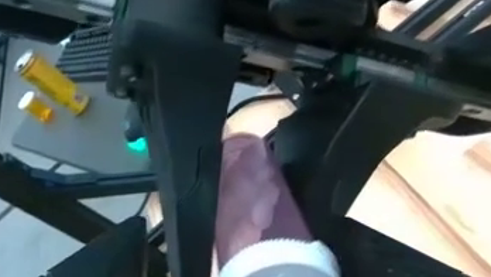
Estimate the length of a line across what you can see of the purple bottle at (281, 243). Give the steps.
Physical span ≈ 2.5 cm
Edges: (216, 243), (322, 243)
Apparent span = 322 - 216 = 106 px
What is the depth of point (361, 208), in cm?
53.7
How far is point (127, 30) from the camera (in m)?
0.104
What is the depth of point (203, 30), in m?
0.108
